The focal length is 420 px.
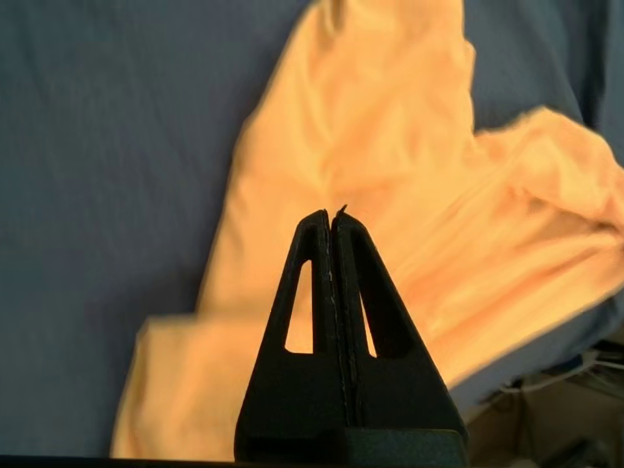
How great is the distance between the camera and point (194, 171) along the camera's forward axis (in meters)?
0.205

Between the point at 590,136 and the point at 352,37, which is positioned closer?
the point at 352,37

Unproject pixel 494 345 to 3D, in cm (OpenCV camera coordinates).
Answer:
(13.8, 8.4, 32.4)

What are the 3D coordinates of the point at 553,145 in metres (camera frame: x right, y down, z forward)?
(0.182, -0.066, 0.327)

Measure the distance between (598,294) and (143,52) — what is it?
43.0 cm

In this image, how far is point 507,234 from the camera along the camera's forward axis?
32.8 cm

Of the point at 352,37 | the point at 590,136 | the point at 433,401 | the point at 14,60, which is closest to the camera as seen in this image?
the point at 433,401

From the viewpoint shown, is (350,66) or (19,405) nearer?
(19,405)

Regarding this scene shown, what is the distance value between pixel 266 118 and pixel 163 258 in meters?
0.086

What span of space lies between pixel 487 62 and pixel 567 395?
51.49 inches

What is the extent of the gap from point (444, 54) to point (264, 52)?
11.3 cm

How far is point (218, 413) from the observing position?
19.8cm

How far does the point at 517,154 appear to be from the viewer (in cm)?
31.5

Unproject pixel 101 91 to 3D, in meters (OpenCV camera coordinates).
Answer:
(-0.091, -0.061, 0.179)

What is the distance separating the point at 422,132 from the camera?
259mm

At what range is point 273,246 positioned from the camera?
221 mm

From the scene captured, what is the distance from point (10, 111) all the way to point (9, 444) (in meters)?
0.137

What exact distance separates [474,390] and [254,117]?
1.040ft

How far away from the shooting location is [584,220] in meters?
0.377

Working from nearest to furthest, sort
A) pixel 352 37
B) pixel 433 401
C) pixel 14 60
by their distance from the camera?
pixel 433 401 < pixel 14 60 < pixel 352 37

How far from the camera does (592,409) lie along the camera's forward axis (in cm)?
122.4

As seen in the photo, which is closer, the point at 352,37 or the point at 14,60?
the point at 14,60

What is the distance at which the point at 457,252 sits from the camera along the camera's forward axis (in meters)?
0.292
